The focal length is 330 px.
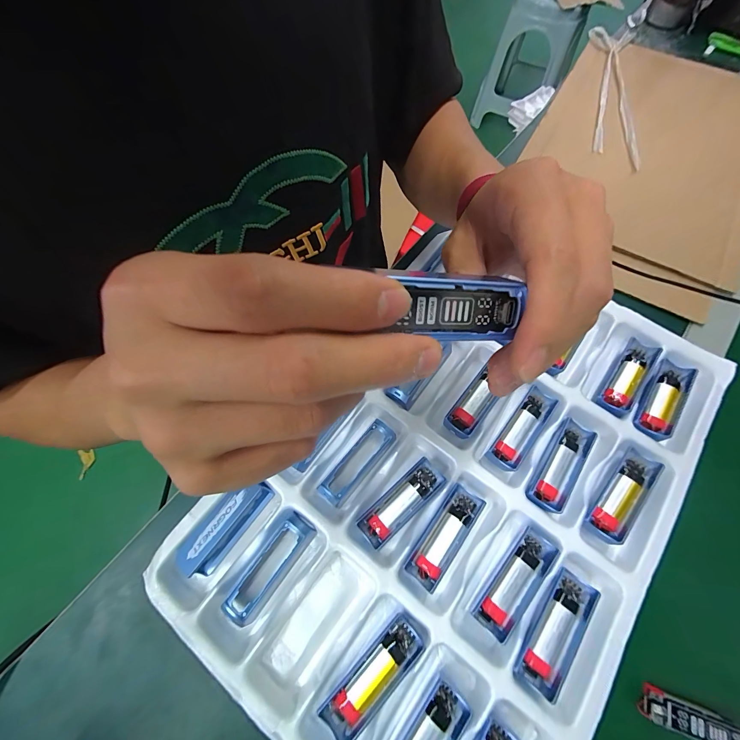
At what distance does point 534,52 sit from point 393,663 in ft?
7.63

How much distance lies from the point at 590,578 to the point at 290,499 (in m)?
0.25

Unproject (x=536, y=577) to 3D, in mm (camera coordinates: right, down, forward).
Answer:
(127, 158, 249)

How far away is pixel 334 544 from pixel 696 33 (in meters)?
0.99

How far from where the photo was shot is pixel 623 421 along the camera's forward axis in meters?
0.30

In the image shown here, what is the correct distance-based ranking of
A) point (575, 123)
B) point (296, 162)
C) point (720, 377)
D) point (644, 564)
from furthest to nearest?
point (575, 123)
point (720, 377)
point (644, 564)
point (296, 162)

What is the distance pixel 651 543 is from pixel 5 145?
652 mm

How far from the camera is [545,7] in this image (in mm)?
1219

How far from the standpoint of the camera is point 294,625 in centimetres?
25.2

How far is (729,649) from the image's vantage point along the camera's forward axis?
2.094ft

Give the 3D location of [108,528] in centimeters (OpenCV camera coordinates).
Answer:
(-33.1, 20.1, 41.5)

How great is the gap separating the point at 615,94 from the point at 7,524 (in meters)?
0.90

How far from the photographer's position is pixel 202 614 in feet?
0.79

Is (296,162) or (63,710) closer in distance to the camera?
(296,162)

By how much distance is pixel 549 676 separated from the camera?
8.99 inches

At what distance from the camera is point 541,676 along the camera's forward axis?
230 millimetres

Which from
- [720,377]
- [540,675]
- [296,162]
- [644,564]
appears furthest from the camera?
[720,377]

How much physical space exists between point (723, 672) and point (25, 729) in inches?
42.01

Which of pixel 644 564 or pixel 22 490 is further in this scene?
pixel 22 490

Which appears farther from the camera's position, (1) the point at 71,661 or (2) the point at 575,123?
(2) the point at 575,123

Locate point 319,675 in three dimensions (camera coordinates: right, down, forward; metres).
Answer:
(-0.036, 0.217, 0.233)

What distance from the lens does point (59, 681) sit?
24.2 centimetres

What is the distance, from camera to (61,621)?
0.25 m
